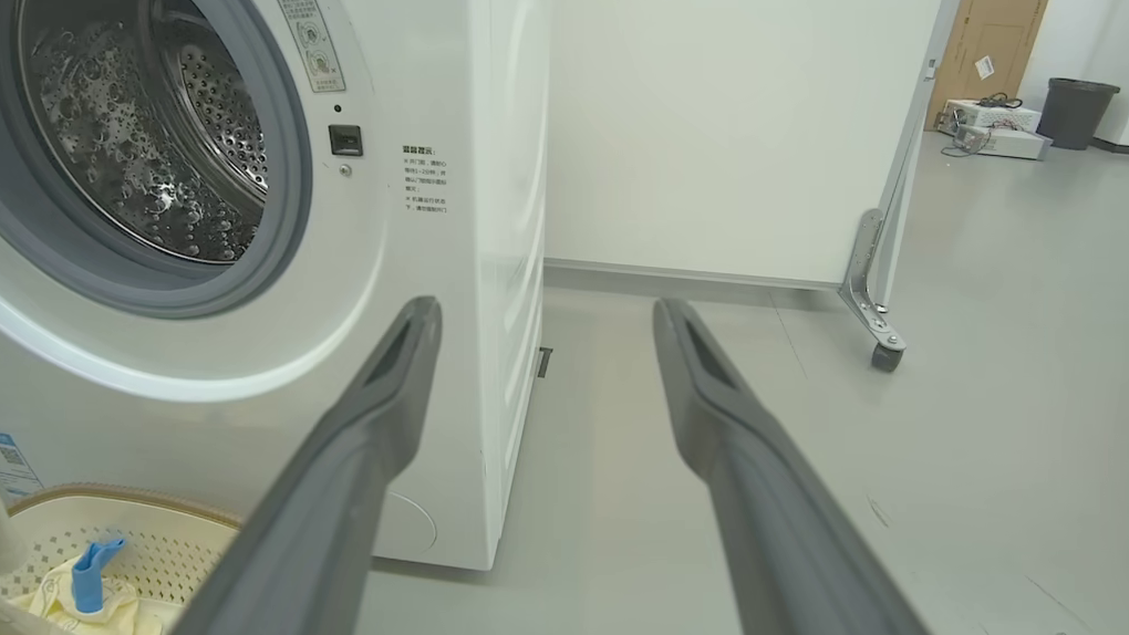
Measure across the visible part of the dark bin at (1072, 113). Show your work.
Real size ≈ 26.1 cm
Edges: (1044, 106), (1100, 120)
Apparent size = √((1100 − 1044)² + (120 − 106)²) = 58 px
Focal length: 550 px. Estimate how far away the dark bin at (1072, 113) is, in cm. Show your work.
Depth = focal length × real size / apparent size = 550 × 26.1 / 58 = 247.5 cm
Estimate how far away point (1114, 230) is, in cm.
133.7
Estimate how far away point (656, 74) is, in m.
0.761
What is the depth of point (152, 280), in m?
0.401
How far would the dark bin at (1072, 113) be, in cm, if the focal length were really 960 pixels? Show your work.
Depth = focal length × real size / apparent size = 960 × 26.1 / 58 = 432.0 cm
